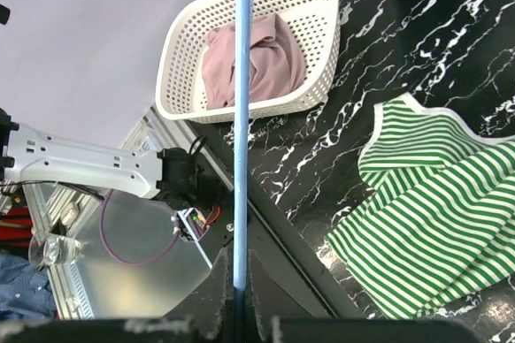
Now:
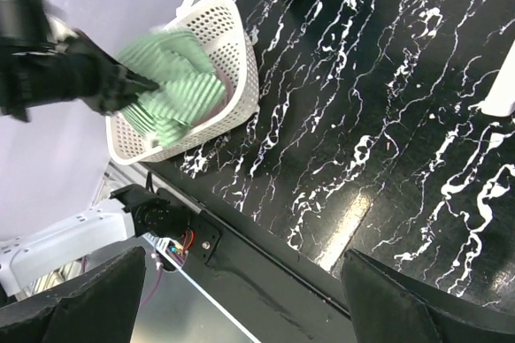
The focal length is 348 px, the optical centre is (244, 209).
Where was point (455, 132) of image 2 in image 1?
out of view
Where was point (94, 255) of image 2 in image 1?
[114, 197]
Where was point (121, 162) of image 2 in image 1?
[166, 115]
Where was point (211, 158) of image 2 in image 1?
[259, 137]
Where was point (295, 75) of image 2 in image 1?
[378, 74]
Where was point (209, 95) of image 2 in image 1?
[280, 70]
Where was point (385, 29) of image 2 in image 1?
[503, 51]
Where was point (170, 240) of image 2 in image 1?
[194, 209]
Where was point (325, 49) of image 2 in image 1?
[423, 54]
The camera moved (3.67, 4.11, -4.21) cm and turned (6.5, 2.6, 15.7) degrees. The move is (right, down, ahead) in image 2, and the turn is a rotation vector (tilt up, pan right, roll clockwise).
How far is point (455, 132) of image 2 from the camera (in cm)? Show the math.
Same point in image 1: out of view, so can't triangulate
Depth ≈ 43.8 cm
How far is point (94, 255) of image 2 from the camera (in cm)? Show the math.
Same point in image 1: (114, 197)
Lens distortion: small
With the camera's turn undone = (114, 197) rotated by (-6.5, -2.6, -15.7) degrees = (102, 275)
Disparity in y = 275 - 255 = 20 px
Pixels from centre = 275 - 209 = 66 px
Depth = (focal length * move down - pixels from centre * move ahead) / disparity = (348 * 4.11 - 66 * (-4.21)) / 20 = (1430.28 - (-277.86)) / 20 = 1708.14 / 20 = 85.4 cm
